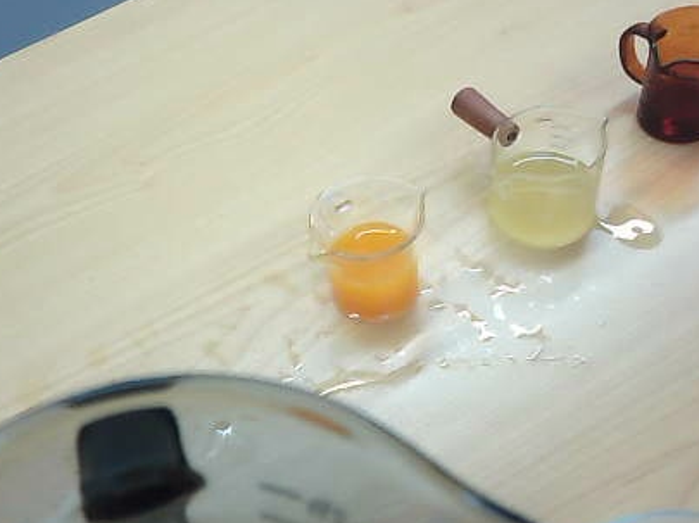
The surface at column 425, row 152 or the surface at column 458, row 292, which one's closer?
the surface at column 458, row 292

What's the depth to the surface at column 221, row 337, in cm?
about 44.3 cm

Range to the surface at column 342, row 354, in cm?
about 42.7 cm

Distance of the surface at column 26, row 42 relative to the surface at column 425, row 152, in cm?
about 37.0 cm

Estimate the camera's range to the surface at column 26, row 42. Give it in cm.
about 65.7 cm

